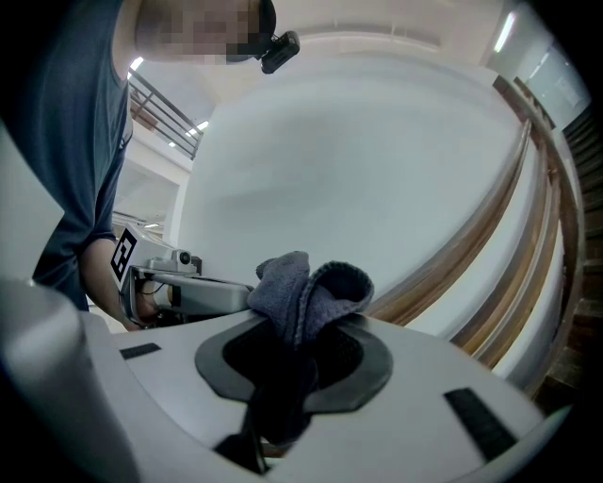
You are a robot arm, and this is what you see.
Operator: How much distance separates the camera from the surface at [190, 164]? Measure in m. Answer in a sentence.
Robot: From the lens, the surface at [190, 164] is about 2.033 m away.
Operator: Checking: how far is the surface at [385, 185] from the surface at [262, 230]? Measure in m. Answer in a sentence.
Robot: In the real scene, the surface at [385, 185] and the surface at [262, 230] are separated by 0.329 m, point to point.
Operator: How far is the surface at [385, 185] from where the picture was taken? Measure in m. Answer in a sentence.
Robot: In this image, the depth of the surface at [385, 185] is roughly 0.307 m.
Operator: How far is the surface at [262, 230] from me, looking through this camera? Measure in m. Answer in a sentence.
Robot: The surface at [262, 230] lies at roughly 0.357 m from the camera.
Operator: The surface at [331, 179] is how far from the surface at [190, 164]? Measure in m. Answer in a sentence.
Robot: The Euclidean distance from the surface at [190, 164] to the surface at [331, 179] measures 2.959 m.
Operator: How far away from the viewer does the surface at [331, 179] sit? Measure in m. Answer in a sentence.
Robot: The estimated depth of the surface at [331, 179] from the camera is 0.337 m.
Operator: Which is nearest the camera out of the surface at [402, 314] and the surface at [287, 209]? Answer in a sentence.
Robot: In the depth comparison of the surface at [402, 314] and the surface at [287, 209], the closer one is the surface at [402, 314].
